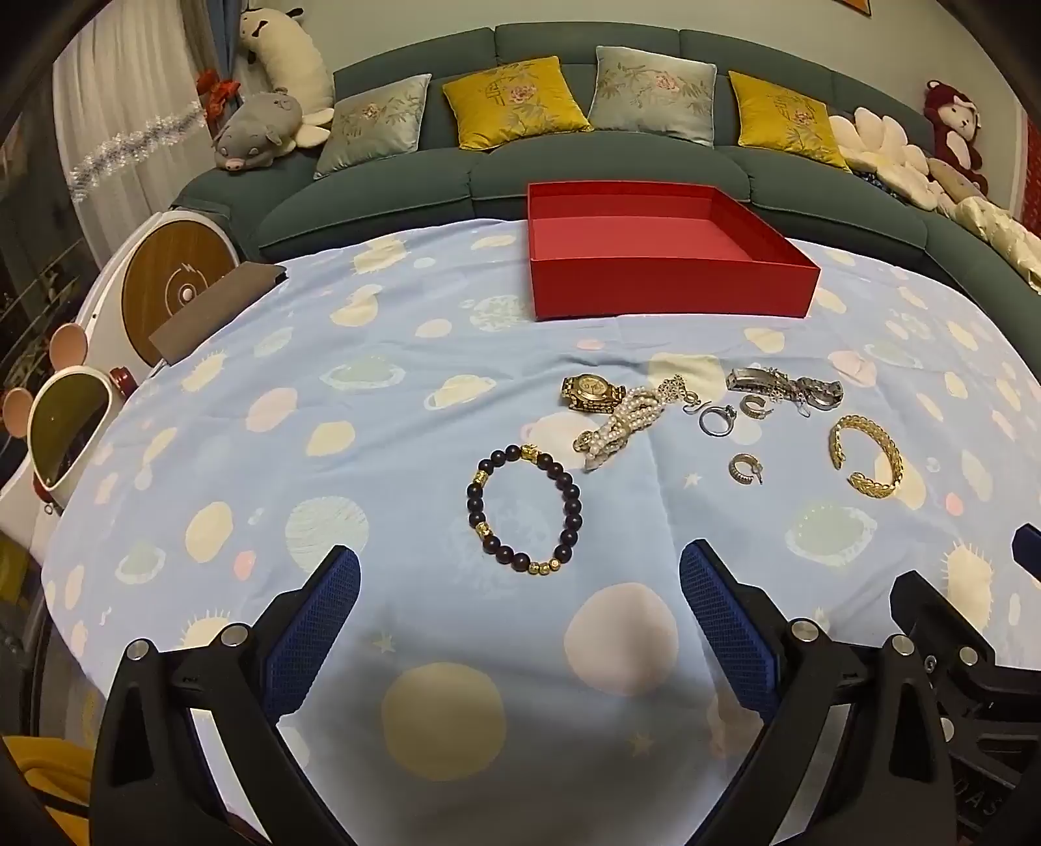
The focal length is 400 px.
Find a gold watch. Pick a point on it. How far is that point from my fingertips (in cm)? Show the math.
Where the fingertips would meet: pixel (521, 542), depth ≈ 13.1 cm
Gold watch: pixel (587, 392), depth ≈ 22.5 cm
Forward = object depth - fingertip depth = 22.5 - 13.1 = 9.4 cm
Right of the fingertips ≈ 3.7 cm
Down from the fingertips ≈ -6.0 cm
Straight-line distance = √(forward² + right² + down²) = √(9.4² + 3.7² + (-6.0)²) = 11.7 cm
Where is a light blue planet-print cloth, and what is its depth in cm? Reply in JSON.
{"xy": [482, 703], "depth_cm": 13.1}
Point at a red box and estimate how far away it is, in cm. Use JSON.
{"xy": [714, 269], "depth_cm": 24.8}
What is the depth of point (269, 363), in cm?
30.5
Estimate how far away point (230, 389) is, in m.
0.290
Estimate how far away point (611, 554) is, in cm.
17.0
